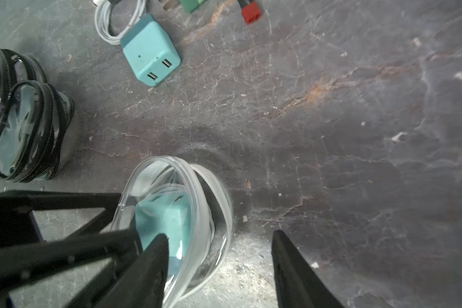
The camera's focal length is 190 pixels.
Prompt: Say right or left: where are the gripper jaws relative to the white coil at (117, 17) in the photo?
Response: right

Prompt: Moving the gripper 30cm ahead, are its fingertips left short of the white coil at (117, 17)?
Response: no

